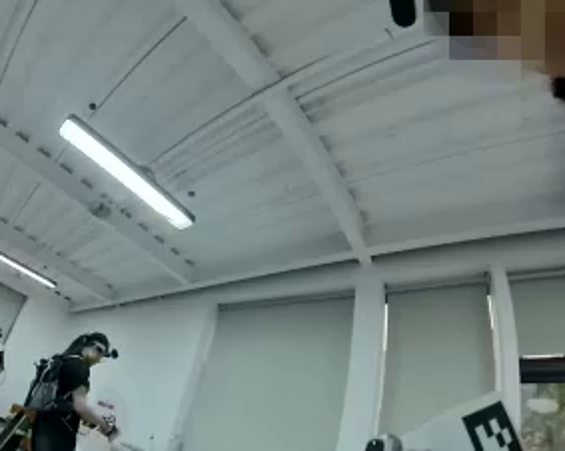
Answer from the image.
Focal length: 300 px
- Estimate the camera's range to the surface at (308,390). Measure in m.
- approx. 2.352 m
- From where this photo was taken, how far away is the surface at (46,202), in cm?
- approx. 279.3 cm
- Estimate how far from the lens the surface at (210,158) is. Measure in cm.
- approx. 235.1 cm
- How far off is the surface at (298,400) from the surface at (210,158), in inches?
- approx. 82.0 in
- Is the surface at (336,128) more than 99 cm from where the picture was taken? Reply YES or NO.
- YES
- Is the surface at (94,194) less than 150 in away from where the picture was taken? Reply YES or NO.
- YES
